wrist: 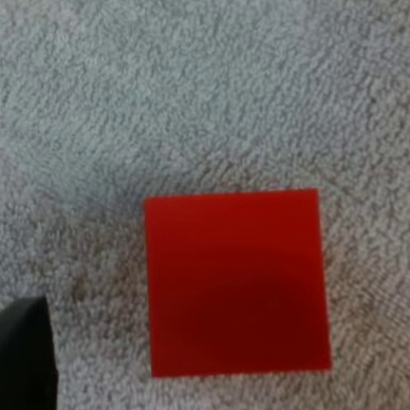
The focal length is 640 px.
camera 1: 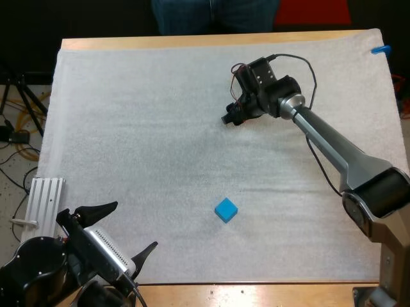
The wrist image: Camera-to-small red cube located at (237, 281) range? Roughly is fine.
138 millimetres
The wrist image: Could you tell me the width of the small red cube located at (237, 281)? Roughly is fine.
38 millimetres
